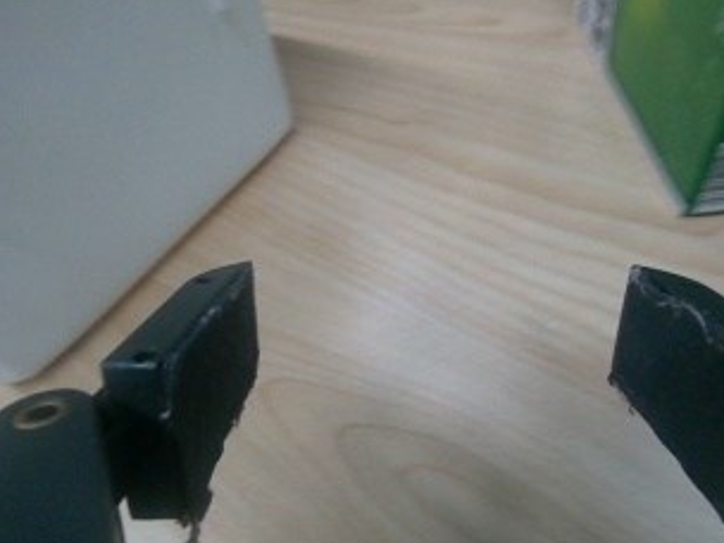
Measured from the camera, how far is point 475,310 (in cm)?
16.6

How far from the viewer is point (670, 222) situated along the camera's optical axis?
174mm

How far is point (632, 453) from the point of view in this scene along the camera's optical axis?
0.431ft

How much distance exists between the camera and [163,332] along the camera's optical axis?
74 mm

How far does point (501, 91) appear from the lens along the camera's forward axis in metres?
0.234

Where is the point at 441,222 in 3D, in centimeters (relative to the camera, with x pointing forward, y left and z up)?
(19.1, -3.0, 1.8)

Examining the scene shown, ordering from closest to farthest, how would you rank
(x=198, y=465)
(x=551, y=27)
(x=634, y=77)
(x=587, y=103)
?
(x=198, y=465) < (x=634, y=77) < (x=587, y=103) < (x=551, y=27)

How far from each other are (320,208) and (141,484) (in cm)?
14.7

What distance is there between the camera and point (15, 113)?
0.138 m

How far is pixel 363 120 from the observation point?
0.238 metres

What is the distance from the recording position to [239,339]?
0.091 meters

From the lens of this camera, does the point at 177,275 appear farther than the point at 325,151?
No

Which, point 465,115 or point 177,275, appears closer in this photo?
point 177,275

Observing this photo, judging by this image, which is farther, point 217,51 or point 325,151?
point 325,151

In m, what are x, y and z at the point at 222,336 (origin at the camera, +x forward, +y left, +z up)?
(0.084, 0.022, -0.011)

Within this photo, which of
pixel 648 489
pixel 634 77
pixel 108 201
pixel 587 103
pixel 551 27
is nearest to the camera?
pixel 648 489

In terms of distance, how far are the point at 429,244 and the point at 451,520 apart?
0.093 metres

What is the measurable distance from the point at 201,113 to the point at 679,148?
0.542 ft

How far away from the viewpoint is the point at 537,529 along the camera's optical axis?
0.125m

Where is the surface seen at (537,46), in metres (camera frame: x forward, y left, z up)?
(0.251, -0.086, 0.111)

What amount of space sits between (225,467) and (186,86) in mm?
124

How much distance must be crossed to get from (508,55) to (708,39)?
12.0cm
